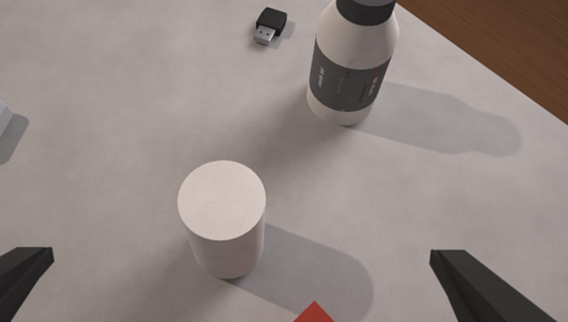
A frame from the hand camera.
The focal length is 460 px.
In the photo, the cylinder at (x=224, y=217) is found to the left of the gripper.
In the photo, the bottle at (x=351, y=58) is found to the right of the gripper.
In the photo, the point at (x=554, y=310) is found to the right of the gripper.
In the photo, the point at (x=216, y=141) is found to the left of the gripper.
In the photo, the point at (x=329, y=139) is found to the right of the gripper.
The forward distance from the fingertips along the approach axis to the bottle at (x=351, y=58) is 14.3 cm.
